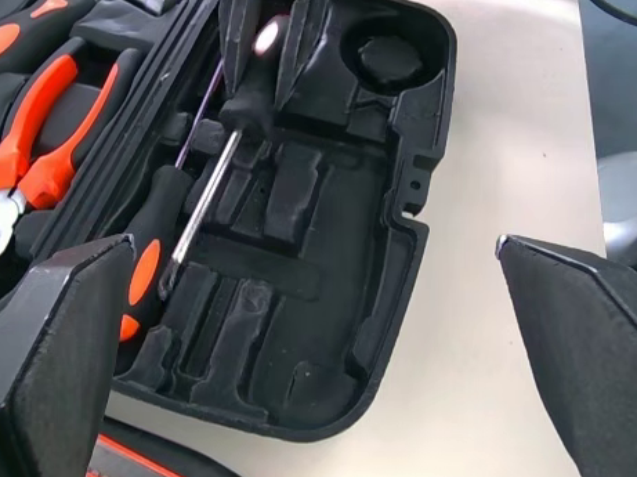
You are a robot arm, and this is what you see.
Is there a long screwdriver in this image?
yes
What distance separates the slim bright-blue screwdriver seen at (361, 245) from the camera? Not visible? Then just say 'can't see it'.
can't see it
